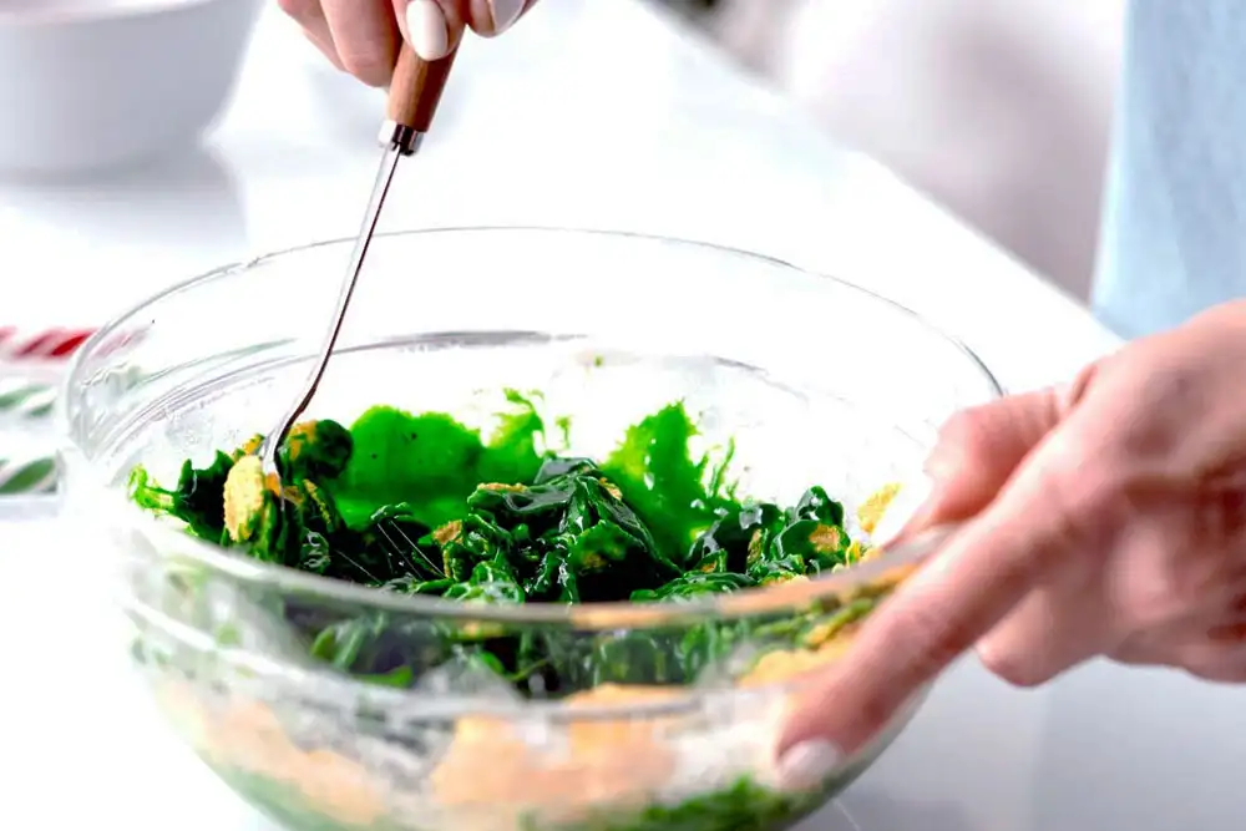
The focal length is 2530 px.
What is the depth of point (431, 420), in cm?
79.7
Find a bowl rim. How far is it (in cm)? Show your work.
Pixel: (496, 613)
Edges: (62, 434), (907, 553)
Size in the image = sqrt((907 - 62)**2 + (553 - 434)**2) = 853 px
Actual size ~ 19.3 cm
Depth = focal length * actual size / size in the image = 2530 * 19.3 / 853 = 57.2 cm
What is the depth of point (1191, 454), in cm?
61.7
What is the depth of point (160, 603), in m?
0.61
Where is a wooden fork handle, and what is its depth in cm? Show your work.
Pixel: (416, 90)
Edges: (405, 127), (426, 61)
Size in the image = sqrt((426 - 405)**2 + (127 - 61)**2) = 69 px
Actual size ~ 2.0 cm
Depth = focal length * actual size / size in the image = 2530 * 2.0 / 69 = 73.3 cm
